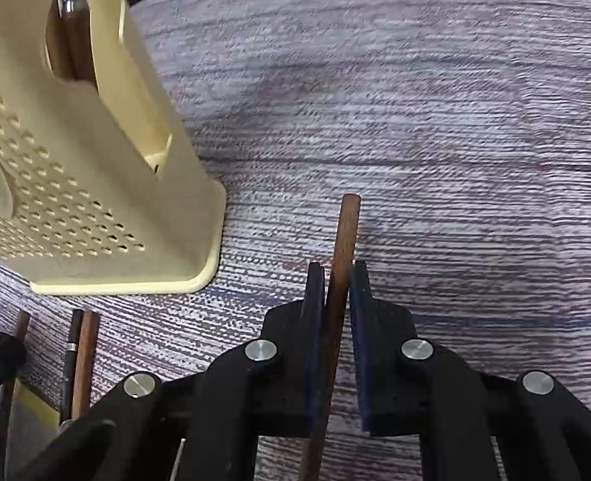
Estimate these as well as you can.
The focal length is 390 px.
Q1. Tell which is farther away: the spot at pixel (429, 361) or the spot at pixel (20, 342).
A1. spot at pixel (20, 342)

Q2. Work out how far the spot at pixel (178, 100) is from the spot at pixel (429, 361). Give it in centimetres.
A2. 25.0

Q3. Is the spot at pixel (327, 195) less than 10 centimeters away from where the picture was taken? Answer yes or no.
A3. no

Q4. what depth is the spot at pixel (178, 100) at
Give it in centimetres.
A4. 26.1

